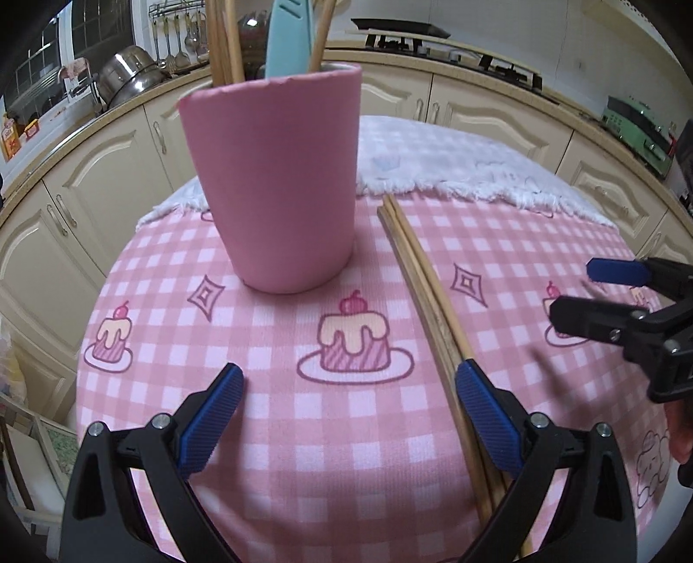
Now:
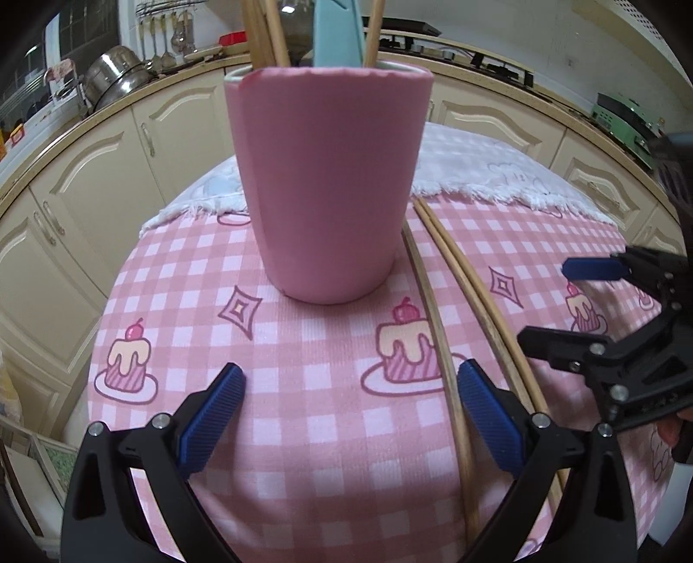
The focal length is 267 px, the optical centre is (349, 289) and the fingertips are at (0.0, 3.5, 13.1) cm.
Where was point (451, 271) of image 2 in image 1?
[406, 267]
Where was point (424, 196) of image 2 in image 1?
[396, 194]
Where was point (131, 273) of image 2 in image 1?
[124, 262]
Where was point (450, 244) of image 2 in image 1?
[411, 240]
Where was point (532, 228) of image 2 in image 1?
[513, 227]
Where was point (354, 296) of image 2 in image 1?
[305, 286]
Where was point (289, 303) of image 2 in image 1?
[247, 292]
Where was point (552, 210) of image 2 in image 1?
[541, 209]
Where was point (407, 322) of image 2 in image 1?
[352, 314]
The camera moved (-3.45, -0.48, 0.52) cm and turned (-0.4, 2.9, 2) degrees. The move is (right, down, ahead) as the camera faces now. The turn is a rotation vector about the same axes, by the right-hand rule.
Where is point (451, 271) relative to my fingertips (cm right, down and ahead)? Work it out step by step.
Same point in image 1: (406, 267)
Lens distortion: too large to triangulate
Estimated depth: about 15.5 cm
Right of the camera: about 6.3 cm
Down from the camera: about -1.1 cm
From the fingertips = (right, down, depth) - fingertips = (6.3, -1.1, 15.5) - (0.0, 3.5, 13.1) = (6.3, -4.6, 2.4) cm
Would the fingertips close on that exact spot? no
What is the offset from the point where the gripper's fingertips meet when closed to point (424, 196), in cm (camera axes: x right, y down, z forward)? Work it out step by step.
Same point in image 1: (396, 194)
Lens distortion: small
With the camera's turn undone = (396, 194) rotated by (0.4, -2.9, -2) degrees = (379, 191)
Disparity in x = 379 - 424 = -45 px
Pixels from centre = 379 - 349 = 30 px
Depth = (focal length * move right - pixels from centre * move ahead) / disparity = (267 * (-3.45) - 30 * 0.52) / (-45) = (-921.15 - 15.6) / (-45) = -936.75 / (-45) = 20.8 cm
Right of the camera: about 6.3 cm
Down from the camera: about -7.8 cm
From the fingertips = (right, down, depth) - fingertips = (6.3, -7.8, 20.8) - (0.0, 3.5, 13.1) = (6.3, -11.3, 7.7) cm
Would the fingertips close on that exact spot? no
